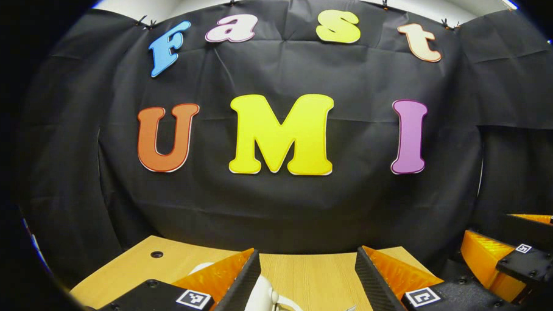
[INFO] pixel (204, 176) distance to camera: 57.7 centimetres.
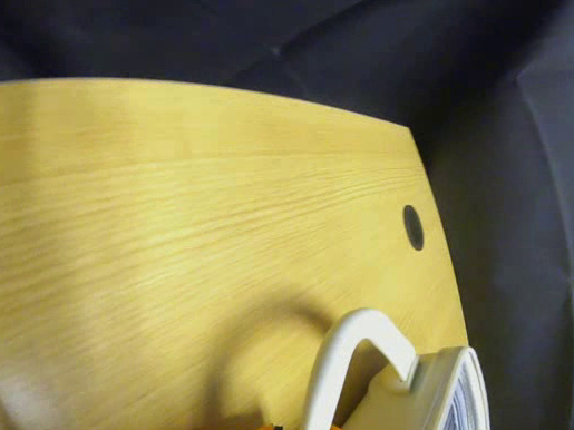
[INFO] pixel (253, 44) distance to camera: 42.0 centimetres.
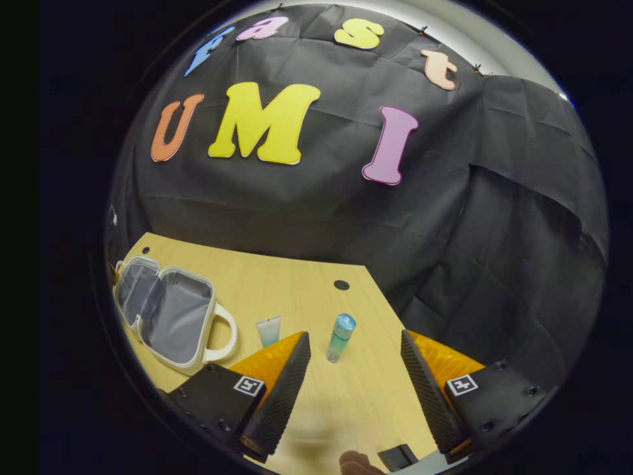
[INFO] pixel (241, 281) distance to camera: 61.9 centimetres.
